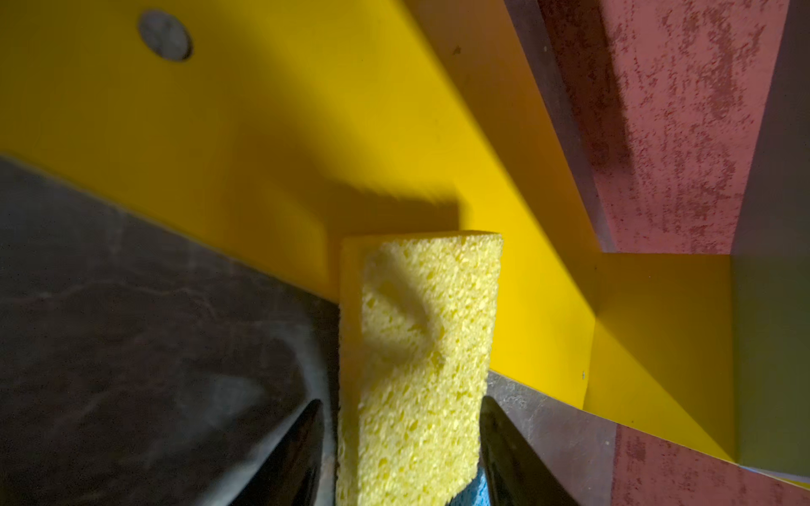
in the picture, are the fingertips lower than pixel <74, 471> No.
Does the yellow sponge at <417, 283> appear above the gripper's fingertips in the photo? Yes.
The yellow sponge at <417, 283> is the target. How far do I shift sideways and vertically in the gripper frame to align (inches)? In the gripper's own frame, pointing the fingers straight at the yellow sponge at <417, 283> calls for a shift of 0.2 in to the right and 1.3 in up.
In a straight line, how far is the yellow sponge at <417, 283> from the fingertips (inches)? The fingertips are 1.6 in from the yellow sponge at <417, 283>.
